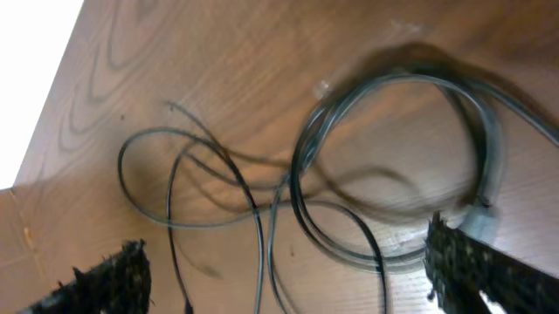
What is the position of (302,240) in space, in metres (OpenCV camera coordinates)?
(0.024, 0.080, 0.267)

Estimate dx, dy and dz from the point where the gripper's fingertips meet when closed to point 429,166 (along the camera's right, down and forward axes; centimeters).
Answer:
(10.3, -2.8, 9.6)

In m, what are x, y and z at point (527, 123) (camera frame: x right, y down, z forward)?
(0.140, -0.018, 0.157)

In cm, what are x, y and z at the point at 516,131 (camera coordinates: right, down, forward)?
(13.7, -1.4, 16.1)

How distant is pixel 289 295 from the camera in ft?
0.959

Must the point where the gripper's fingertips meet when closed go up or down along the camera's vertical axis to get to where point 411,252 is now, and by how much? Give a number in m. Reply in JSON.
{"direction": "down", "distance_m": 0.038}

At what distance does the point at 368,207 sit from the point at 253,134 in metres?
0.123

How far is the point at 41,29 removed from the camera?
0.417 m

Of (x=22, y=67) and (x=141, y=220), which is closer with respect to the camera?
(x=141, y=220)

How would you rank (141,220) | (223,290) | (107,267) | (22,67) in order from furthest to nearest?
(22,67)
(141,220)
(223,290)
(107,267)

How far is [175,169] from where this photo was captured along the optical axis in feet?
1.180

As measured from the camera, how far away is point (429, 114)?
0.604 ft

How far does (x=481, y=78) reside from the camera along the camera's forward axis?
0.164 metres

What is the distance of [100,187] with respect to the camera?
0.500 meters

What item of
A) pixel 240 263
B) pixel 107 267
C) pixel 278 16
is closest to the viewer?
pixel 107 267

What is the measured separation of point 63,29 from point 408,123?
51.2cm

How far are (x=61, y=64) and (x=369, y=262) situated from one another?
571 mm

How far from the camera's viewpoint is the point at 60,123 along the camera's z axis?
54.5 cm

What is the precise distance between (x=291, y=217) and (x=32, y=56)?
0.501 m

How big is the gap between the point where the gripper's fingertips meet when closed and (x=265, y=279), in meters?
0.235

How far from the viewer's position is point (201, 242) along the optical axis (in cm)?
36.1

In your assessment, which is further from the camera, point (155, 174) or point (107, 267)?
point (155, 174)

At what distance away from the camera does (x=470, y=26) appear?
0.162m

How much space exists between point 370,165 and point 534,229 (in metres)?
0.101

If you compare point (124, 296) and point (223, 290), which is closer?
point (124, 296)

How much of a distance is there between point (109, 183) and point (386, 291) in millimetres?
451

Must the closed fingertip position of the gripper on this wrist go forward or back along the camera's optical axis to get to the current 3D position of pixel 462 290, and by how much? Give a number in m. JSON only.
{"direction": "back", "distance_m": 0.026}
